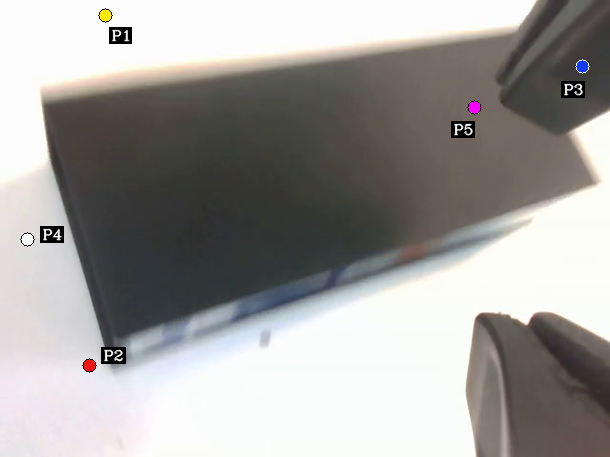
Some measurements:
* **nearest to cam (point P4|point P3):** point P3
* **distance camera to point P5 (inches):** 8
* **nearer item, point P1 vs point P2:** point P2
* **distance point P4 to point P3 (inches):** 7
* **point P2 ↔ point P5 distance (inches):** 6
